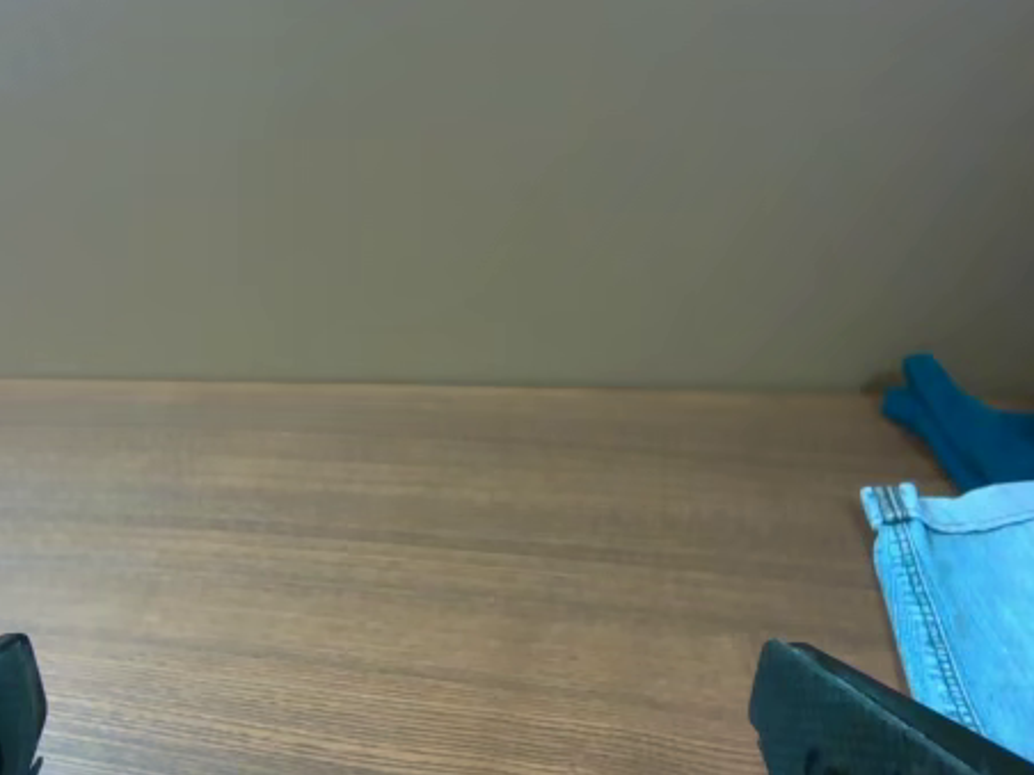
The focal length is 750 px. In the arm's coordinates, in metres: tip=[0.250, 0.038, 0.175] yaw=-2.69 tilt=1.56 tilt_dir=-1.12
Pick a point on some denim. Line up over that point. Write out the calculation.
Denim: at (1012, 563)
Where the gripper would land: below the image
Error right in the image ≈ 0.288 m
Error up in the image ≈ 0.230 m
Image right, in the arm's axes = (cos(yaw), sin(yaw)) = (cos(-2.69), sin(-2.69)) = (-0.900, -0.436)
Image up, in the arm's axes = (-sin(yaw), cos(yaw)) = (0.436, -0.900)
Move = error right × image right + error up × image up = 0.288 × (-0.900, -0.436) + 0.230 × (0.436, -0.900) = (-0.159, -0.333) m
Goal = tip + move = (0.250, 0.038) + (-0.159, -0.333) = (0.091, -0.295) m
Length of the move = √((-0.159)² + (-0.333)²) = 0.369 m
Already lined up (within 0.02 m)? 0.369 ≥ 0.02, so no
